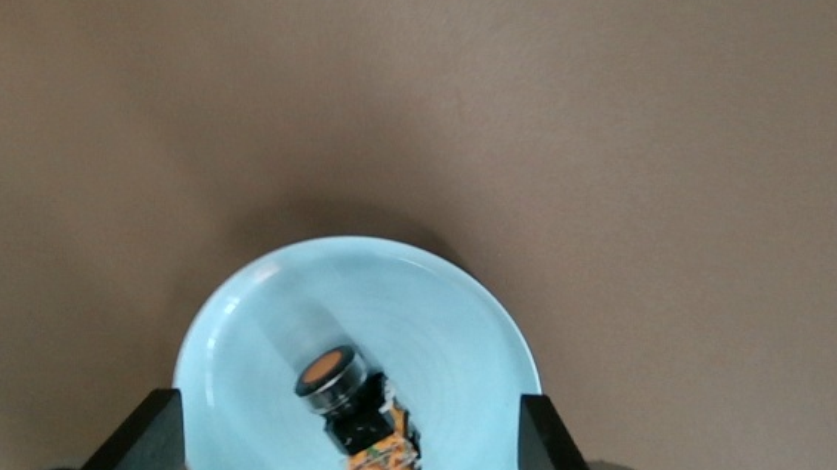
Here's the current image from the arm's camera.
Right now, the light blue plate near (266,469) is 18 centimeters from the gripper tips.
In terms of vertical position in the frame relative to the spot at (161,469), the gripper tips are further up.
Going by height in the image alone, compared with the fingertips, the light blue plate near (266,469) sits lower.
